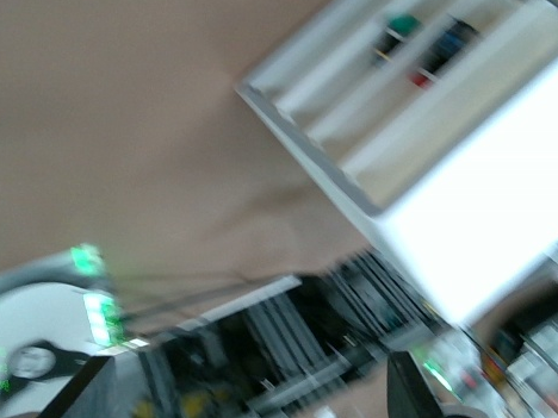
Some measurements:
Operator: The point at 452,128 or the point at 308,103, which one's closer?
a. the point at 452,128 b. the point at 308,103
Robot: a
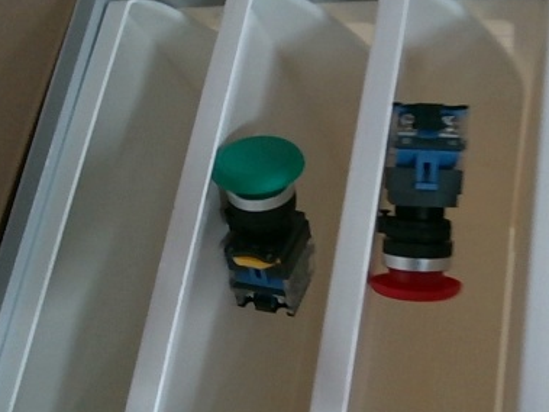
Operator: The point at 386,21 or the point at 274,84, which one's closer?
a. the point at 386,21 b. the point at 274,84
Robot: a
